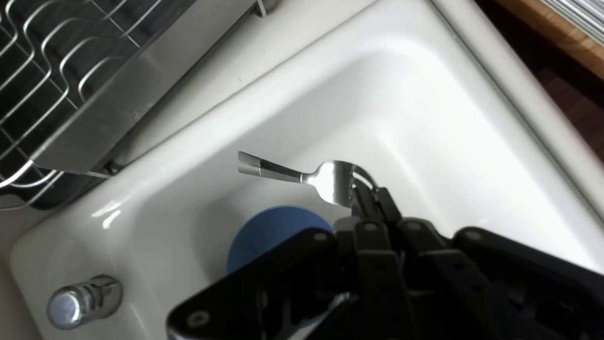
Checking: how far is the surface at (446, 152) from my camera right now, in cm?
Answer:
~46.1 centimetres.
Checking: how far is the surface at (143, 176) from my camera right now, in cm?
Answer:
~41.3 centimetres.
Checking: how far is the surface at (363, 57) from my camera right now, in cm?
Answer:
~40.4 centimetres.
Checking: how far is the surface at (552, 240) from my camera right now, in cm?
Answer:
~36.6 centimetres.
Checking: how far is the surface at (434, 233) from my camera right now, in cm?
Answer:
~12.4 centimetres.
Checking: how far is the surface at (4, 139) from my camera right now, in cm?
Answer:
~38.8 centimetres.
